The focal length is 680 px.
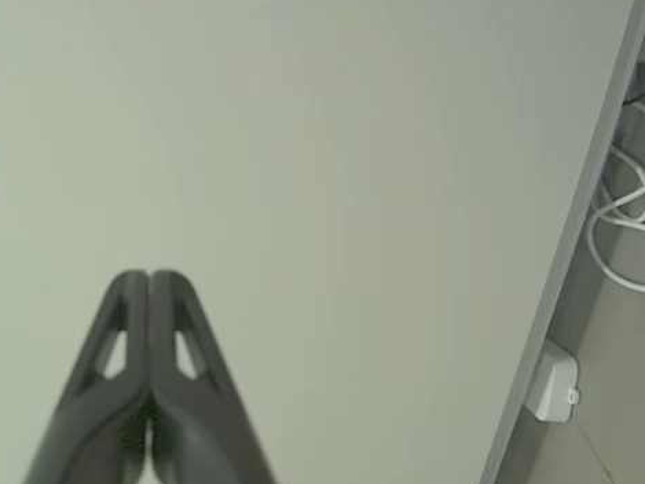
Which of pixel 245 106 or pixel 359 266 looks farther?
pixel 359 266

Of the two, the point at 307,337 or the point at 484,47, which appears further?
the point at 307,337

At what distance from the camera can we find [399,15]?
708mm

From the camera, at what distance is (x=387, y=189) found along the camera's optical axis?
0.796 metres

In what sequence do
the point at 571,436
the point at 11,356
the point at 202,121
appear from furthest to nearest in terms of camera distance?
the point at 571,436 > the point at 11,356 > the point at 202,121

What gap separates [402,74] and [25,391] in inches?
24.05

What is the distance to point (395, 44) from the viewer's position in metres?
0.722

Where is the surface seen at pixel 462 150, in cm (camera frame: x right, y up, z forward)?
(14.6, 9.9, 79.2)

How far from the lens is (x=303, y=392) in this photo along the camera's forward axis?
918 mm

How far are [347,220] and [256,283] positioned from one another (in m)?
0.131

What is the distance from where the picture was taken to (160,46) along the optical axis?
2.203 ft

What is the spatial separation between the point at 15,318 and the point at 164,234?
224 millimetres

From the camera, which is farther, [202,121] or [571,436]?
[571,436]

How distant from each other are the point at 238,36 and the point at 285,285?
0.302 metres

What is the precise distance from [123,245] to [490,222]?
1.392ft

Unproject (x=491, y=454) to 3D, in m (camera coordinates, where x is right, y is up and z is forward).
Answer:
(0.231, -0.301, 1.025)

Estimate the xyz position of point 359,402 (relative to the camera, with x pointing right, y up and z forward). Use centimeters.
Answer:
(4.6, -21.6, 94.0)

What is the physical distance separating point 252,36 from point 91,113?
185 mm

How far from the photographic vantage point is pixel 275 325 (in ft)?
2.821

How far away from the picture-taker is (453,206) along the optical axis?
0.822 meters

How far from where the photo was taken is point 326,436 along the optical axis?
962 millimetres

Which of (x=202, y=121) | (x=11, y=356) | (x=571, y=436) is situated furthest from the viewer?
(x=571, y=436)

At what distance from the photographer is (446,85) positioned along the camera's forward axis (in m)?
0.752
